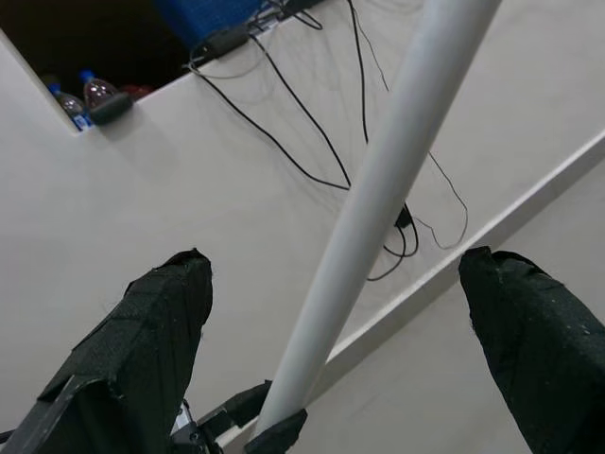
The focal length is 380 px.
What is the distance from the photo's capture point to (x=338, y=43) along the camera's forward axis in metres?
0.818

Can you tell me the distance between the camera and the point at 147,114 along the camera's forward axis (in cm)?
71.7

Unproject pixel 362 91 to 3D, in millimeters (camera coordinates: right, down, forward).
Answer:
(129, -293, 853)

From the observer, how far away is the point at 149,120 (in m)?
0.719

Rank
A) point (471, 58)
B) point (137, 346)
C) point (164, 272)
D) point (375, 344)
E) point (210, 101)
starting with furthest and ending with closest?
point (375, 344), point (210, 101), point (471, 58), point (164, 272), point (137, 346)

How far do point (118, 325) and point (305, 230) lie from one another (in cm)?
79.7

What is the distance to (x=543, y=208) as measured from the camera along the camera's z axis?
1.091 metres

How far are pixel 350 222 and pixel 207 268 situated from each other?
3.97 inches

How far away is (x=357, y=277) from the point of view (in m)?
0.223

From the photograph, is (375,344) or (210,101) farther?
(375,344)

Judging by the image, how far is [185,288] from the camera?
87mm

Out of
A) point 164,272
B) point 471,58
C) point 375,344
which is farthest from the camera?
point 375,344

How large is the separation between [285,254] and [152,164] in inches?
13.10

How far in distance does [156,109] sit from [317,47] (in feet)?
1.155

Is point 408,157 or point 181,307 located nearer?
point 181,307

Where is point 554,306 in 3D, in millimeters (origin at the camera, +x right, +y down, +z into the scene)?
(47, 16, 72)

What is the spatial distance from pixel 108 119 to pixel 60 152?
0.100m

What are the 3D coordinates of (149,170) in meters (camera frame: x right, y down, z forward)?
(-0.296, -0.100, 0.733)

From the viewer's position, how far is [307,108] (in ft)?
2.684

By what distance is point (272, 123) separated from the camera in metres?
0.799

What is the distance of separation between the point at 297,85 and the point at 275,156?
15.4 centimetres

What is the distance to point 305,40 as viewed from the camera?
79.5cm

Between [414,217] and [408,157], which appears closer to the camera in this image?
[408,157]
